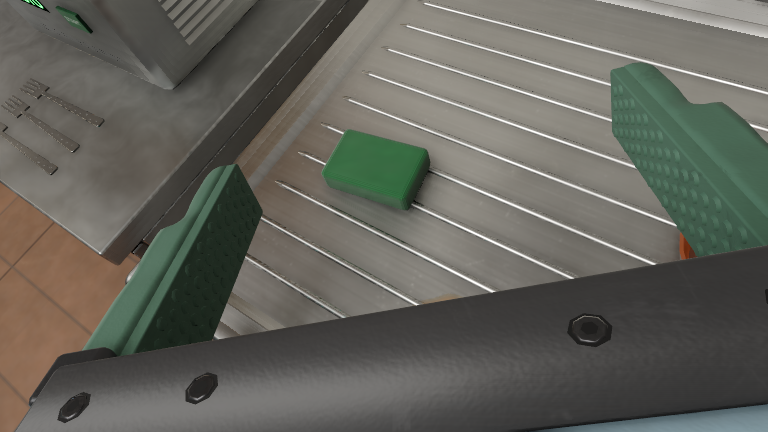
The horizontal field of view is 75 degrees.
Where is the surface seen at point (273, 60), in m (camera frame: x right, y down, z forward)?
(-0.147, -0.206, 0.662)

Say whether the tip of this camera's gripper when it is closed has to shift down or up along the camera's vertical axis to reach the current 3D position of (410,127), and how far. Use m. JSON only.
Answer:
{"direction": "up", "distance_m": 0.080}

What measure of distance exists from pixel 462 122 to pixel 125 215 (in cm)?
40.3

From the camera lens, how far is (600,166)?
49.6 cm

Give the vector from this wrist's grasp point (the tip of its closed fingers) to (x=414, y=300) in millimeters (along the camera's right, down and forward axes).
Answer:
(18, 99, 314)

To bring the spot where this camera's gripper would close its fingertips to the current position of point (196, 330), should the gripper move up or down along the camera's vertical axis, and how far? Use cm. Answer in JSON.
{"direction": "down", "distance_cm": 4.8}

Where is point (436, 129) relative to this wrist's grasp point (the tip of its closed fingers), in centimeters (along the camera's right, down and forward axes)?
(4.8, -7.6, 40.5)

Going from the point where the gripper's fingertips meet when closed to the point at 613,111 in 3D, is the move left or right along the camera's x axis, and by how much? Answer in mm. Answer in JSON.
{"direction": "right", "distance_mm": 54}

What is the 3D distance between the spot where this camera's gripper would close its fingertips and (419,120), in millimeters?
429

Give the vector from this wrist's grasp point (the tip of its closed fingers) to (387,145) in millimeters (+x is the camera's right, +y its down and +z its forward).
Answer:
(-6, -53, 370)

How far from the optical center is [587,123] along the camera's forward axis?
1.715 ft

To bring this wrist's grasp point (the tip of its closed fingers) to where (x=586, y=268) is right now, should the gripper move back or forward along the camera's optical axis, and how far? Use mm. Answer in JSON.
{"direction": "forward", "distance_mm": 299}

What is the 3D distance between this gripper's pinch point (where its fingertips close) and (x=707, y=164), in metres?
0.08

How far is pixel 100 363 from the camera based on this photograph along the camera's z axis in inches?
3.06

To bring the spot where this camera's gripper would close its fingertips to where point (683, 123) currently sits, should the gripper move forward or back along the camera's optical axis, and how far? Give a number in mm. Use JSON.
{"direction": "back", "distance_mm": 47}

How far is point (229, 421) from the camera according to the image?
0.203ft

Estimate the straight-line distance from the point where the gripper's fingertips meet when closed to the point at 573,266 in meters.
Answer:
0.35

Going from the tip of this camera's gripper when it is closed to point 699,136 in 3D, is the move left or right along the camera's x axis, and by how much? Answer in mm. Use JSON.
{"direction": "right", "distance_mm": 52}

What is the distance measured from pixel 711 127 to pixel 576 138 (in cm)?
44.2

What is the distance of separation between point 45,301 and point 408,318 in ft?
6.48
